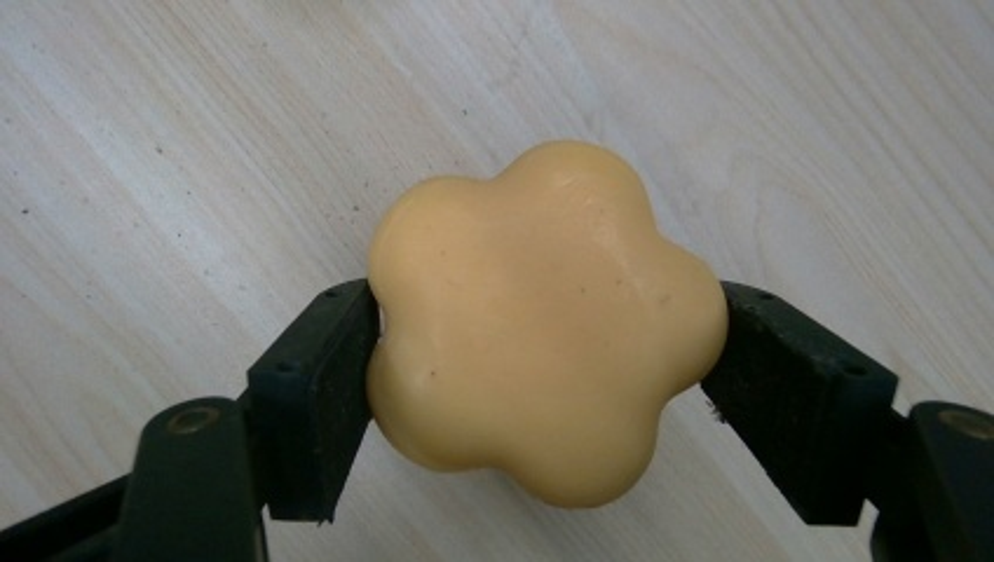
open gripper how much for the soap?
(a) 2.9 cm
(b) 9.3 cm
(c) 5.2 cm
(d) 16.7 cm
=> c
